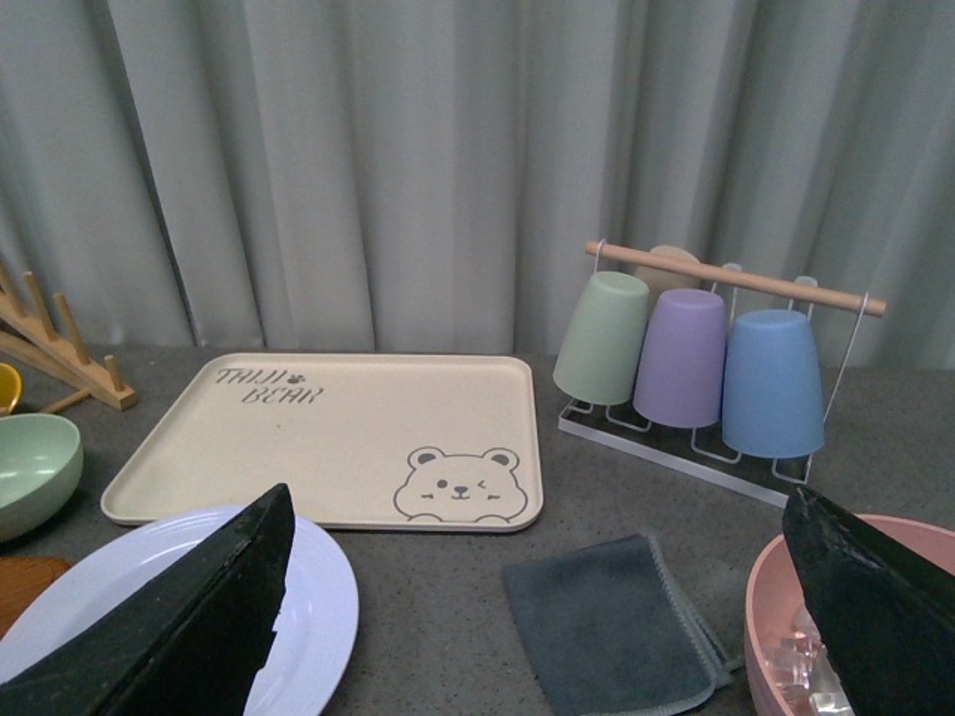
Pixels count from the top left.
**Question:** In the wrist-mounted camera's frame, is an up or a down shift needed to point at the plate near (321, 589)?
**Answer:** Down

**Question:** How far in front of the tool tip does the plate near (321, 589) sit along the tool axis, ignoring sideways offset, in cm?
**Answer:** 20 cm

**Question:** is the plate near (321, 589) on the gripper's right side
**Answer:** No

